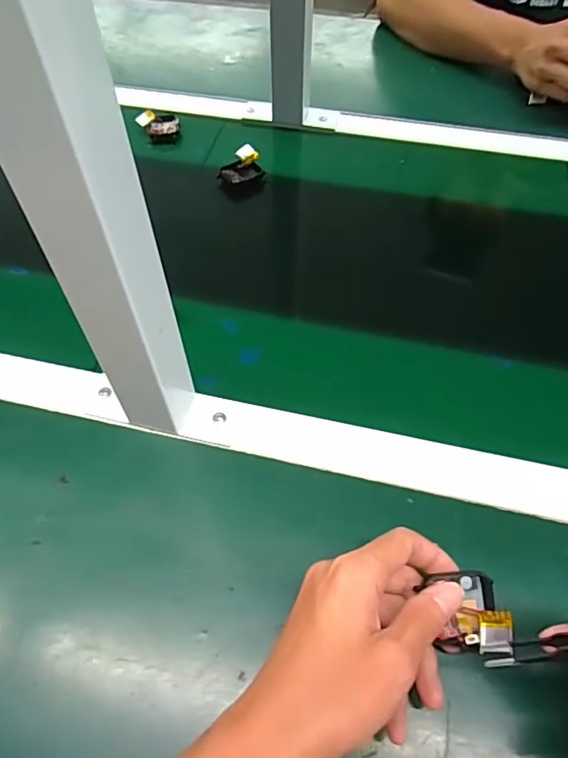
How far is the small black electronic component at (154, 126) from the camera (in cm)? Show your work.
Endpoints: (135, 123), (180, 123)
Physical size ~ 5.5 cm
Size in pixels = 180 - 135 = 45 px
Focal length ~ 510 px
Distance = focal length * physical size / size in pixels = 510 * 5.5 / 45 = 62.3 cm
